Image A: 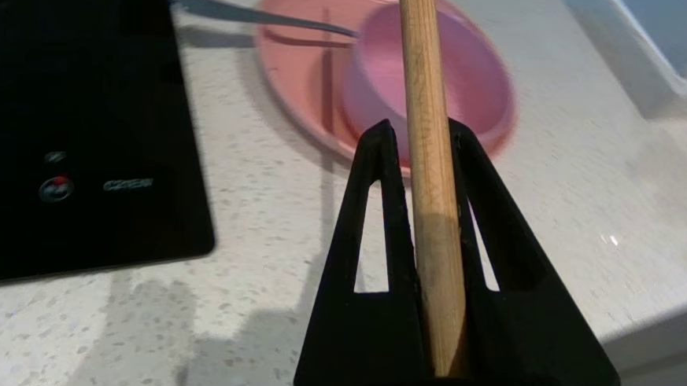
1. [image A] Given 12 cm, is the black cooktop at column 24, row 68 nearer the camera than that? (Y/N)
N
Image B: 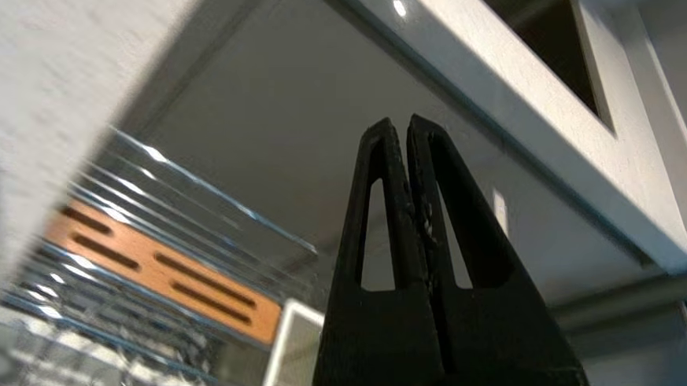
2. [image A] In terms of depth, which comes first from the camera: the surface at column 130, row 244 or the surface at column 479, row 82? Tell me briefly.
Closer: the surface at column 130, row 244
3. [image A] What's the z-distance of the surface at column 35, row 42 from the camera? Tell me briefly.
Depth: 28.8 cm.
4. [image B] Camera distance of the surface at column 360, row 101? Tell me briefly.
55.7 cm from the camera.
